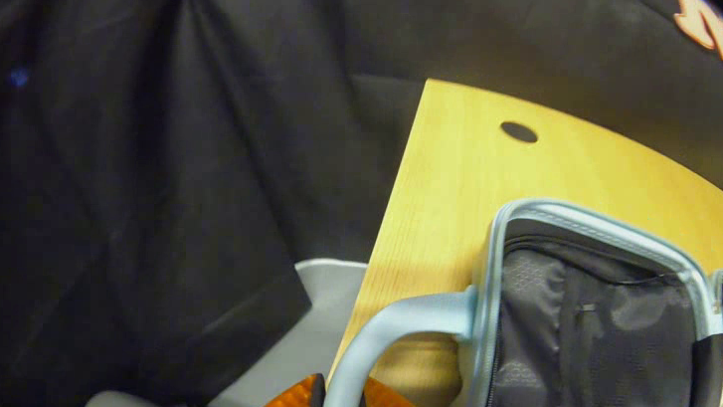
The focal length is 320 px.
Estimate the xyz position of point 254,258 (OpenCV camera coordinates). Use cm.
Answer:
(-23.7, 13.3, 66.3)

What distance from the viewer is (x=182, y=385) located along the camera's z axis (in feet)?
1.72

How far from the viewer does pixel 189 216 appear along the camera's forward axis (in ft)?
1.68

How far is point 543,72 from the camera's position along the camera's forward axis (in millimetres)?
421

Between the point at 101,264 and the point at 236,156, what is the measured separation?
0.33m

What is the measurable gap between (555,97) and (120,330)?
0.89 metres

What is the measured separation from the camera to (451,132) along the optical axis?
0.39m

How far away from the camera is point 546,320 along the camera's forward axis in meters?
0.18

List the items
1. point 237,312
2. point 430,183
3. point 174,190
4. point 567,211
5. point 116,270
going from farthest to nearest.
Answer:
point 237,312, point 174,190, point 116,270, point 430,183, point 567,211

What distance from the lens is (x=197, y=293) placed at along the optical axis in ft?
1.81

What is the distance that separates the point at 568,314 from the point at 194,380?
75.5cm

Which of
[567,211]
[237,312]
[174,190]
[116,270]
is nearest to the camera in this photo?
[567,211]

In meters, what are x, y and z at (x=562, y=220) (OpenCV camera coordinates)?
(0.143, 0.008, 0.194)

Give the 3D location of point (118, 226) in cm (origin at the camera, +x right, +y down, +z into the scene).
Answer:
(-37.4, 2.4, 38.8)

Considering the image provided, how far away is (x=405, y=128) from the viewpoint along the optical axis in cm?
60.5

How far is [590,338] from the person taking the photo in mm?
163

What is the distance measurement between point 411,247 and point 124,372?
603mm

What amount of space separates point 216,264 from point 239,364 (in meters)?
0.34

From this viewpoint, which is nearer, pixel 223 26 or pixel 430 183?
pixel 430 183

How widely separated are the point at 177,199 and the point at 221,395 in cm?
58.9

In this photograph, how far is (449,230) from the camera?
0.892 ft

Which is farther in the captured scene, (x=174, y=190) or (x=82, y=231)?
(x=174, y=190)

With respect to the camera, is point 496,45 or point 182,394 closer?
point 496,45
